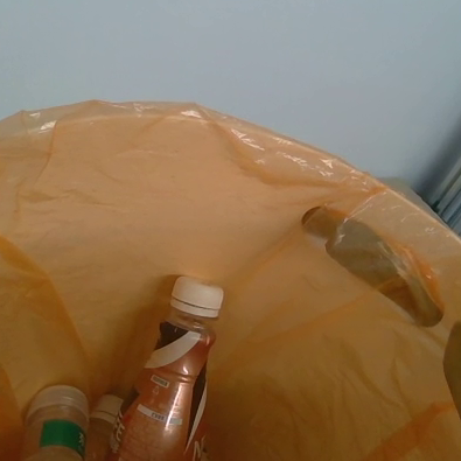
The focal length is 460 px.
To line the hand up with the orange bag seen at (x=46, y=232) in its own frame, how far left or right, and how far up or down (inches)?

3.4 to the left / 2.2 down

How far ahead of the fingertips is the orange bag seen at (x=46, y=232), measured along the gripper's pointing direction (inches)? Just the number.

5.0

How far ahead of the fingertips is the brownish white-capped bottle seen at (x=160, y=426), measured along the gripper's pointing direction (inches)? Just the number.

4.2

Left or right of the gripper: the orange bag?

left

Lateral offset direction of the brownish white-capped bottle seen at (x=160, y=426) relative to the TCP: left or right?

left

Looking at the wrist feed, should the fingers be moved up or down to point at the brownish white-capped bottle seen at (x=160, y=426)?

down

